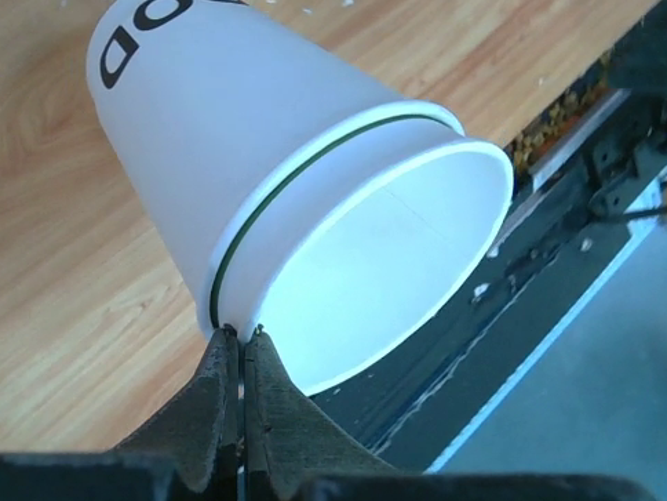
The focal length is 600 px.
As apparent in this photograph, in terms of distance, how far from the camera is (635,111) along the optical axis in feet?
1.569

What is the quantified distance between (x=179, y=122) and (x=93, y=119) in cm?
12.0

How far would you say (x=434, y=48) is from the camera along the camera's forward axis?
36.1 cm

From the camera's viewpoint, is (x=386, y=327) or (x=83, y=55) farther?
(x=83, y=55)

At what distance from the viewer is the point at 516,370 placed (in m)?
0.464

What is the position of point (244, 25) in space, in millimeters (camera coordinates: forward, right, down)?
(171, -26, -64)

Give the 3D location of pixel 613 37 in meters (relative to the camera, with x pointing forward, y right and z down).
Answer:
(0.459, 0.197, -0.151)

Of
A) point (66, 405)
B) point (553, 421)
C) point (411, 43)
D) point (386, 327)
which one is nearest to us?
point (386, 327)

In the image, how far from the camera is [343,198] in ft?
0.410

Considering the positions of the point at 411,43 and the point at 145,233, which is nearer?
the point at 145,233

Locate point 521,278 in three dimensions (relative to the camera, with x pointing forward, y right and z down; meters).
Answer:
(0.449, 0.132, 0.020)

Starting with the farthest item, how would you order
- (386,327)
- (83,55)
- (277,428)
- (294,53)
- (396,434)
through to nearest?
(396,434), (83,55), (386,327), (294,53), (277,428)

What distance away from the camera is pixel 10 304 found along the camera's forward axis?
9.61 inches

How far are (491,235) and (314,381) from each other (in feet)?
0.216

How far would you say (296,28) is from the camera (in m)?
0.305

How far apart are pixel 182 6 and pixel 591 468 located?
537 millimetres

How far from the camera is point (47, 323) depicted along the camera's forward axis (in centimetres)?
25.5

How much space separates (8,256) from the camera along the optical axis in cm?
24.0

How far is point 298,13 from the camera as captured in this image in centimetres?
30.3

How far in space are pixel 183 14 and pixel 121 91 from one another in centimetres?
3.0

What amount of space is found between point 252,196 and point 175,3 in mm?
86

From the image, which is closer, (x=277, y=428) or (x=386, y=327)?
(x=277, y=428)

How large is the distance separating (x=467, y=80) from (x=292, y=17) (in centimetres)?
13.0
